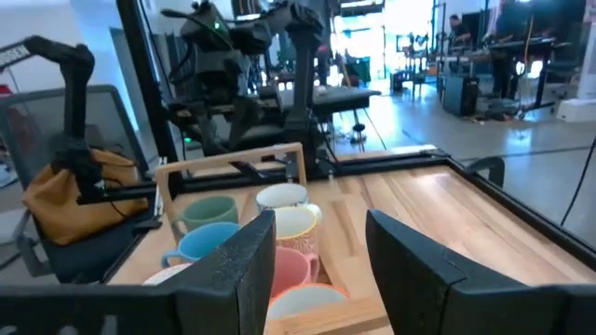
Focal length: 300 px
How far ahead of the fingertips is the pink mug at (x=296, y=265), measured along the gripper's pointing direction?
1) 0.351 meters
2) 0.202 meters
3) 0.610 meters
2
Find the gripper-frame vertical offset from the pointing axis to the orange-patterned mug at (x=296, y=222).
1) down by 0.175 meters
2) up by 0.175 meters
1
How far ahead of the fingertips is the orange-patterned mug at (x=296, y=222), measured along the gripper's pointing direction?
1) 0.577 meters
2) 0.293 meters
2
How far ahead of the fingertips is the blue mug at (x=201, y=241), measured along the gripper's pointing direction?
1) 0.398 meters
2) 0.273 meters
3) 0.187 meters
2
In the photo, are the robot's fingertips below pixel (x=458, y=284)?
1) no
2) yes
1
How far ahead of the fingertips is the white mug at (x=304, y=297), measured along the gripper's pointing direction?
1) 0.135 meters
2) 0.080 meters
1
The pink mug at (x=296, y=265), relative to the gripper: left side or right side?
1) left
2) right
1
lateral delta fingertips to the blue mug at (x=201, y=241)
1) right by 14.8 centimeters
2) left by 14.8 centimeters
2
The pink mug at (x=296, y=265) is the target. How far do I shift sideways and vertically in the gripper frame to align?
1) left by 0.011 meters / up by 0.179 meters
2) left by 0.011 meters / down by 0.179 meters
2
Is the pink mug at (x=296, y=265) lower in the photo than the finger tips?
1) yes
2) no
1
